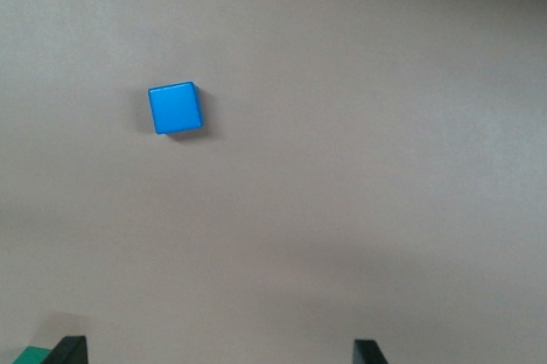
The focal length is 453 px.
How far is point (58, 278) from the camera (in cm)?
55.7
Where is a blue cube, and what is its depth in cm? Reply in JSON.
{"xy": [175, 107], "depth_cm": 48.7}
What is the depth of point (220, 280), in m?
0.566
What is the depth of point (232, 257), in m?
0.563
